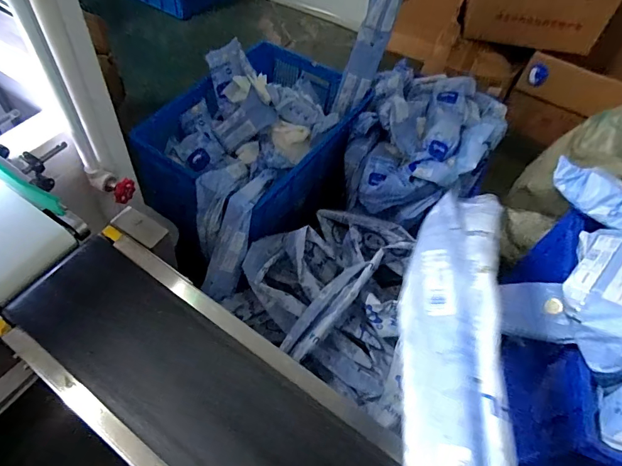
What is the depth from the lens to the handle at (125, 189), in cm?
102.1
